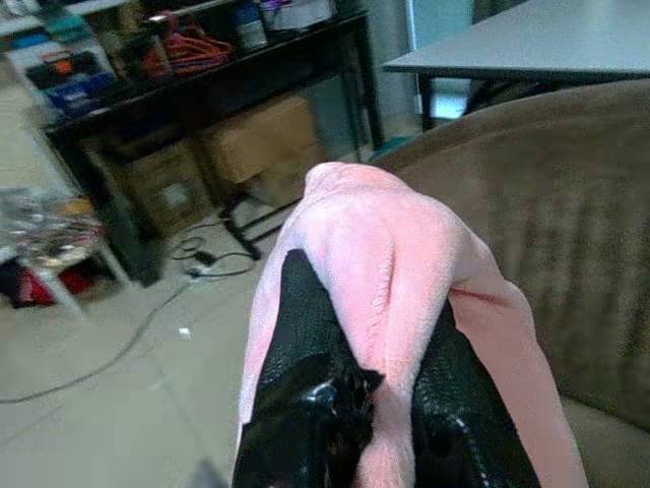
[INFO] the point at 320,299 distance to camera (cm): 6.9
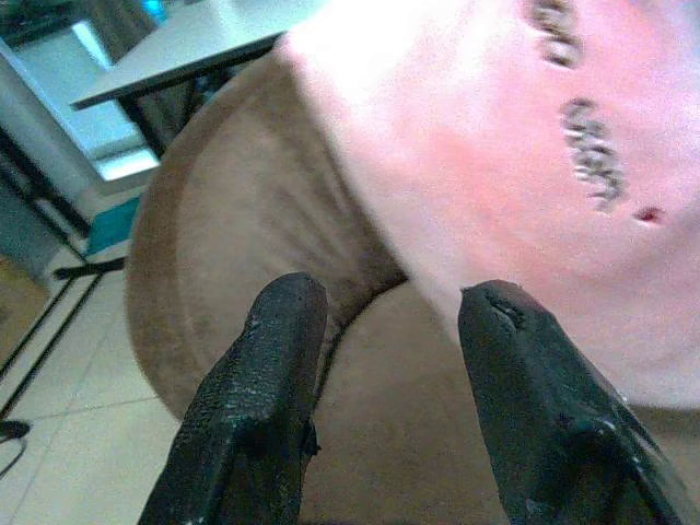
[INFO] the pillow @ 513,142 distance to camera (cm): 26.6
